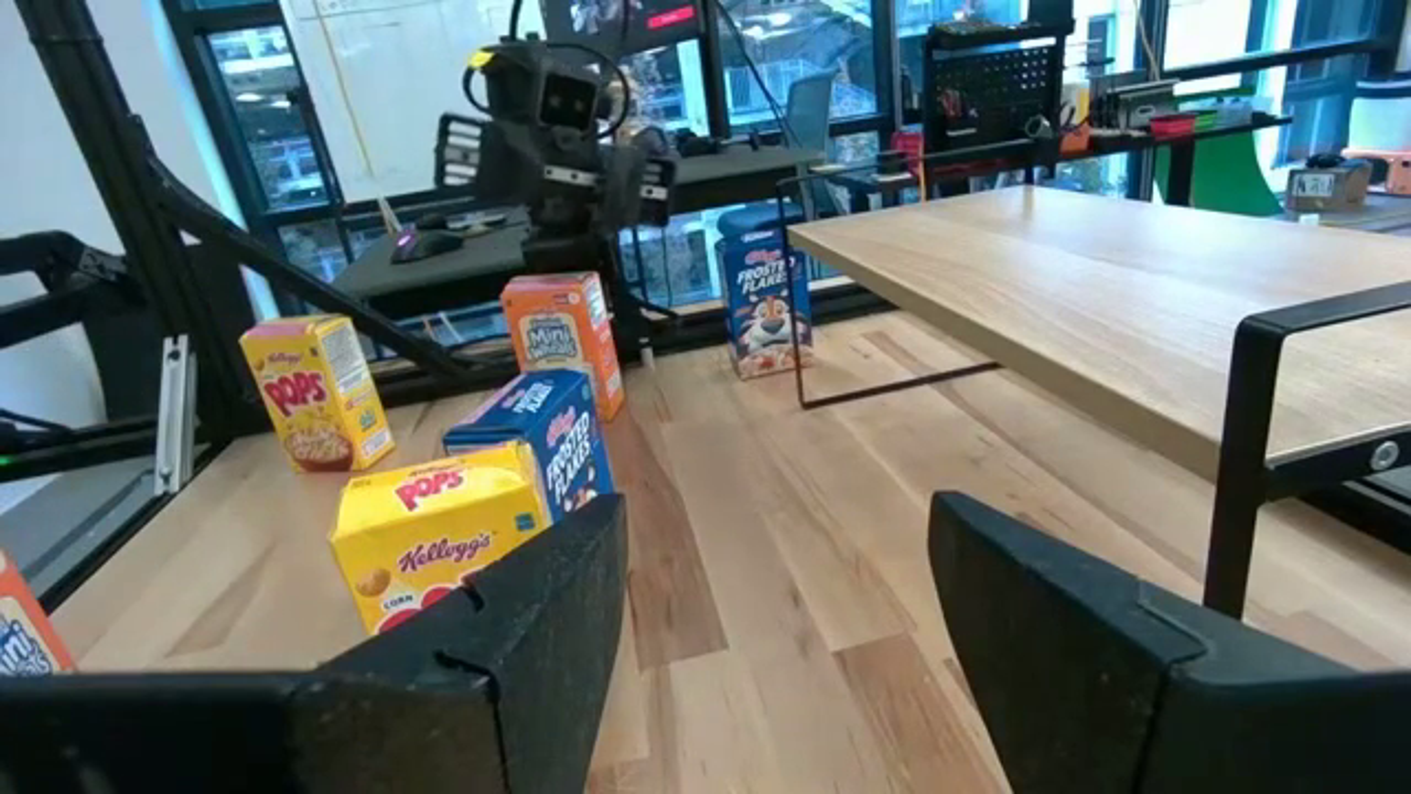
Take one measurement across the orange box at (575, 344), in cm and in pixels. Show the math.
True size ≈ 8.1 cm
Opposite edges: (518, 359), (612, 336)
Apparent size = √((612 − 518)² + (359 − 336)²) = 97 px
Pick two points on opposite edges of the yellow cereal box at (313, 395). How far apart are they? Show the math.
True size ≈ 8.4 cm
Opposite edges: (270, 412), (369, 373)
Apparent size = √((369 − 270)² + (412 − 373)²) = 106 px
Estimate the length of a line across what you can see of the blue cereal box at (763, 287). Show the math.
True size ≈ 12.9 cm
Opposite edges: (757, 232), (774, 372)
Apparent size = √((774 − 757)² + (372 − 232)²) = 141 px
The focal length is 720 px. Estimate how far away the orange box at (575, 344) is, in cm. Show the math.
Depth = focal length × true size / apparent size = 720 × 8.1 / 97 = 60.1 cm
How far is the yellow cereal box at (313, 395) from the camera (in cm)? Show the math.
Depth = focal length × true size / apparent size = 720 × 8.4 / 106 = 57.1 cm
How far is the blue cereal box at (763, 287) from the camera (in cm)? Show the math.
Depth = focal length × true size / apparent size = 720 × 12.9 / 141 = 65.9 cm
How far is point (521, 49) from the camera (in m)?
0.548
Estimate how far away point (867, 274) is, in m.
0.388
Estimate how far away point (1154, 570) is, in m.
0.352
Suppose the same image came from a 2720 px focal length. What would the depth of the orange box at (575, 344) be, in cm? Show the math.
Depth = focal length × true size / apparent size = 2720 × 8.1 / 97 = 227.1 cm
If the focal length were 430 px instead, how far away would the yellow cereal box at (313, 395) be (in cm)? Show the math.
Depth = focal length × true size / apparent size = 430 × 8.4 / 106 = 34.1 cm
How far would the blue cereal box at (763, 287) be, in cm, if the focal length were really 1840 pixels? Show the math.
Depth = focal length × true size / apparent size = 1840 × 12.9 / 141 = 168.3 cm
